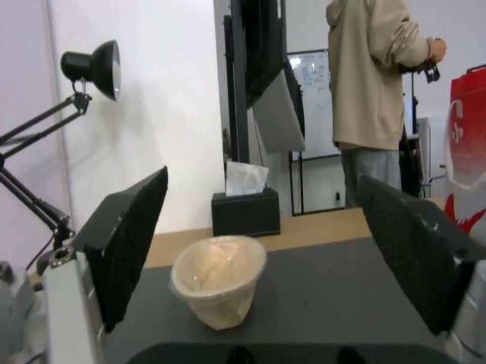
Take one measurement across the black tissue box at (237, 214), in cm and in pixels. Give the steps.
True size ≈ 19.7 cm
Edges: (212, 216), (279, 211)
Apparent size = sqrt((279 - 212)^2 + (216 - 211)^2) = 67 px
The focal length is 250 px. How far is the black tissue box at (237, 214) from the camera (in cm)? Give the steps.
Distance from the camera = focal length * true size / apparent size = 250 * 19.7 / 67 = 73.5 cm
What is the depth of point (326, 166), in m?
3.059
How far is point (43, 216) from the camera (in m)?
0.648
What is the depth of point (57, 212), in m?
0.666
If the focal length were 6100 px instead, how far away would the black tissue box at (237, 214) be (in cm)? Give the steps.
Distance from the camera = focal length * true size / apparent size = 6100 * 19.7 / 67 = 1793.6 cm
